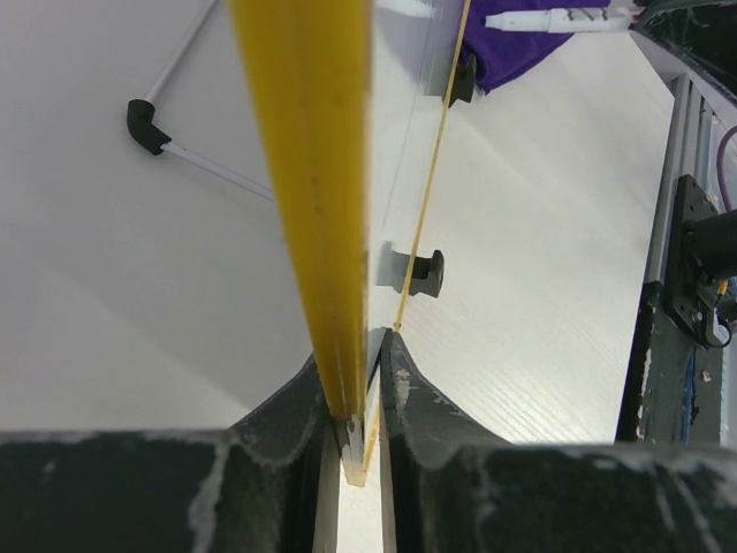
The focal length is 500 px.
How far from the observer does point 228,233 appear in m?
0.23

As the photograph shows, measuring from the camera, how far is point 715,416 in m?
0.43

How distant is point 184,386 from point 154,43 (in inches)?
6.45

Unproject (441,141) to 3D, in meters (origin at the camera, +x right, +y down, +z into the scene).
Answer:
(0.049, -0.091, 0.334)

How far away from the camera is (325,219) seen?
0.186 ft

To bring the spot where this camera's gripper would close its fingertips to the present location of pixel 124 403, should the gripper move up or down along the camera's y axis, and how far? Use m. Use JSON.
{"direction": "down", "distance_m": 0.030}

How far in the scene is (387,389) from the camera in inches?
3.82

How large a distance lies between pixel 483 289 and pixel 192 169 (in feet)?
0.61

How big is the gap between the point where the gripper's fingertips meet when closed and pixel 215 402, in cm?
9.1

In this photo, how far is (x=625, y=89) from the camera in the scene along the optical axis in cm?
52.1

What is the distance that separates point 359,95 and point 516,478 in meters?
0.04

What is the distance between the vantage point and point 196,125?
9.38 inches

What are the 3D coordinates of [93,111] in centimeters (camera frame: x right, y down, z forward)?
(-11.9, -7.1, 21.2)

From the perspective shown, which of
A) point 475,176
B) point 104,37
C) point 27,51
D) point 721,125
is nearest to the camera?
point 27,51

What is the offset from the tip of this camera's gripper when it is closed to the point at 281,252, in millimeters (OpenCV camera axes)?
(-40, -31, 96)

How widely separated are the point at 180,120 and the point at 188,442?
0.755ft

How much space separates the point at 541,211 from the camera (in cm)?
37.7

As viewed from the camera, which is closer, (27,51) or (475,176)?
(27,51)

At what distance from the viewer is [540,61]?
40.2 cm

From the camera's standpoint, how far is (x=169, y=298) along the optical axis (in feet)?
0.69

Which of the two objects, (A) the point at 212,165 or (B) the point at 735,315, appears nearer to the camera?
(A) the point at 212,165

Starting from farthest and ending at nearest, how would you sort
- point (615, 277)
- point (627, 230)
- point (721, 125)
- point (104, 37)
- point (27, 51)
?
point (721, 125)
point (627, 230)
point (615, 277)
point (104, 37)
point (27, 51)

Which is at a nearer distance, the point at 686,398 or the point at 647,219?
the point at 686,398

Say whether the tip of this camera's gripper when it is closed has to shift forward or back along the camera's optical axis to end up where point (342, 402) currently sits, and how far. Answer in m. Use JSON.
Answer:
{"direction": "back", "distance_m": 0.064}

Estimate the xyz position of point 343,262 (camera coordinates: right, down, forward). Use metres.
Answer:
(-0.003, -0.002, 0.062)

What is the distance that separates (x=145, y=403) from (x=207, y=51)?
175 mm

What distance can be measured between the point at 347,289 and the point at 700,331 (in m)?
0.49
